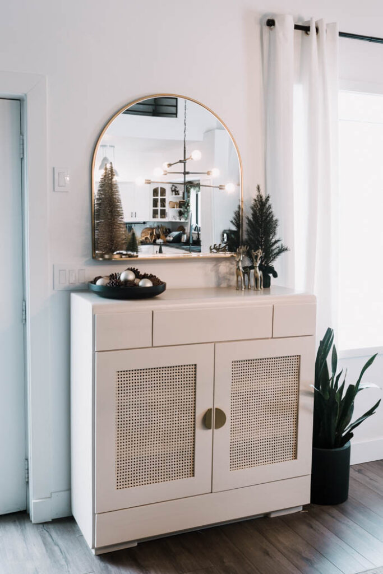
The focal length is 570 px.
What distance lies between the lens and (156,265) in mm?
2840

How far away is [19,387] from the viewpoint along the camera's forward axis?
271 centimetres

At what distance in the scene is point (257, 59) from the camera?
2957mm

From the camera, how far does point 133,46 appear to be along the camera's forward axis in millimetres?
2672

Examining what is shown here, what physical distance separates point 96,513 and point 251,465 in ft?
2.39

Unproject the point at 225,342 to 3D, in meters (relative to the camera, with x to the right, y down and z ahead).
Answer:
(0.15, 0.25, 2.49)

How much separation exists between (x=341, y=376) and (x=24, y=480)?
182 centimetres

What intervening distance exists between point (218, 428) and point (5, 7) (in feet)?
6.72

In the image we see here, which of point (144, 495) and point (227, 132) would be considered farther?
point (227, 132)

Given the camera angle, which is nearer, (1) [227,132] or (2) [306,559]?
(2) [306,559]

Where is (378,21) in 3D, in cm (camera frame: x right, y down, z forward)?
(107, -151, 322)

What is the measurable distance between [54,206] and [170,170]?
595 millimetres

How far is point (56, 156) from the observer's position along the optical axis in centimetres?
259

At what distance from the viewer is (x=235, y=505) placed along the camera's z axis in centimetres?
258

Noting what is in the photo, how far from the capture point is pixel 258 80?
2.97m

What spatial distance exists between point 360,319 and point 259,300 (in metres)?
1.33

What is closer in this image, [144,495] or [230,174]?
[144,495]

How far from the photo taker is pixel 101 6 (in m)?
2.59

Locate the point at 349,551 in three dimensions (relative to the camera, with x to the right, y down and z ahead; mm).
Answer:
(683, 1141, 2441)

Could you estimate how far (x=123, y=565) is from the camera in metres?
2.32

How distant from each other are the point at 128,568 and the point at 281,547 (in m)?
0.67
